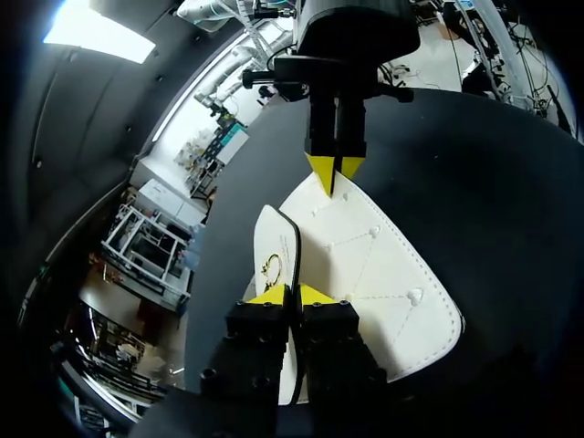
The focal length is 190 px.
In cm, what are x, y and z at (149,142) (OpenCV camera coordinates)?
(-456.0, -238.8, 459.8)

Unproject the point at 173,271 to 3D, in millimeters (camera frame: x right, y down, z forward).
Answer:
(-2451, 1123, 3371)

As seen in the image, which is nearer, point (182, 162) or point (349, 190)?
point (349, 190)

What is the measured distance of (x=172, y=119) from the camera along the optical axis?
452.8 cm

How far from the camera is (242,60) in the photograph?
108.7 centimetres

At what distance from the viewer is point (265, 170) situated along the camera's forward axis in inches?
21.61

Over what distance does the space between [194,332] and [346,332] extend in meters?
0.415

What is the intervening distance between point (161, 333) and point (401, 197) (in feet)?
15.739

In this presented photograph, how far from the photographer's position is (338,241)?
0.138m

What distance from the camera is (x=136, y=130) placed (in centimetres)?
412.0

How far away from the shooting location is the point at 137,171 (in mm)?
4498

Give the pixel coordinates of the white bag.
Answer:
[383, 275]

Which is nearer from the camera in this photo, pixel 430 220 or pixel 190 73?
pixel 430 220

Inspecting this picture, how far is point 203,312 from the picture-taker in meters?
0.355

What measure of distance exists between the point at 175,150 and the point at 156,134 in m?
0.914

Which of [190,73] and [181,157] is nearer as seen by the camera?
[190,73]

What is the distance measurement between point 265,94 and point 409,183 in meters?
5.619

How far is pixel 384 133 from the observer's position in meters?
0.233
